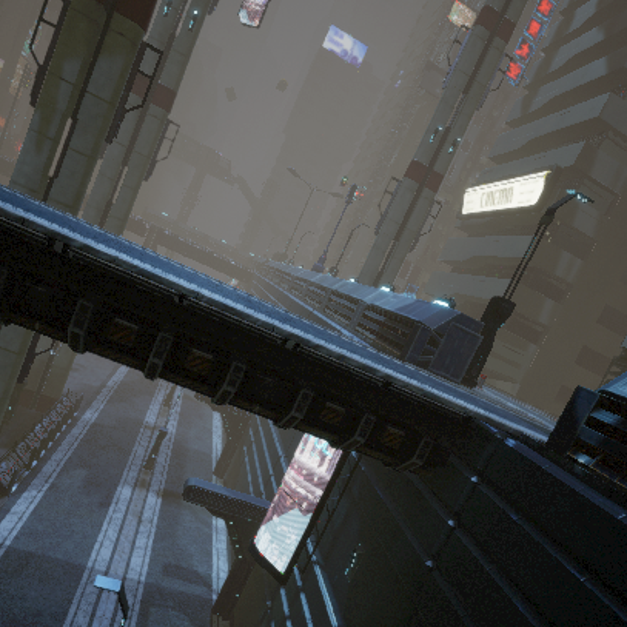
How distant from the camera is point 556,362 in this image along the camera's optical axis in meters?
32.8

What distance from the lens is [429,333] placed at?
14.7 meters

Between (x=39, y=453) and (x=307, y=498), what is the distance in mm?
14447

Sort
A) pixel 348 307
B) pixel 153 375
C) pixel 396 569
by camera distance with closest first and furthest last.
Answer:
pixel 153 375
pixel 396 569
pixel 348 307

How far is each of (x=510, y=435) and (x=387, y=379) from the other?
2894 millimetres

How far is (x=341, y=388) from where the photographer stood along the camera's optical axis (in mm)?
8956

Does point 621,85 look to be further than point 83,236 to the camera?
Yes

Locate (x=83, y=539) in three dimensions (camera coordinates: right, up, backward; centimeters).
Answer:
(-926, -918, -1885)

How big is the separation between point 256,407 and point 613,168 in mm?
31553

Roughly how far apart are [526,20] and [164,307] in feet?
210

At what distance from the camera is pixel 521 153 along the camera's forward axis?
39.0 m

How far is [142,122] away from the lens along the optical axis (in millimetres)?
26945

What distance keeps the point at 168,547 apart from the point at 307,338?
17366 mm

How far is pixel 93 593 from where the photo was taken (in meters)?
16.3

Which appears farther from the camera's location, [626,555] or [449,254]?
[449,254]

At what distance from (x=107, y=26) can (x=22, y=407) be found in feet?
67.5

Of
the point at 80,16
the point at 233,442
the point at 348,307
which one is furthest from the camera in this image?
the point at 233,442

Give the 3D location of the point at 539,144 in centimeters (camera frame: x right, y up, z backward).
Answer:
(1630, 1193, -3735)

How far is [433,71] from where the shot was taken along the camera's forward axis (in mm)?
60508

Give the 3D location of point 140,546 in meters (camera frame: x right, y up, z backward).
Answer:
(-7.39, -10.00, -19.99)

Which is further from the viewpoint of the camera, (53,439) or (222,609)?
(53,439)

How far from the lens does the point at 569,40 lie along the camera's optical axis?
39.8m

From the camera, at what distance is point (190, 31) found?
26970mm
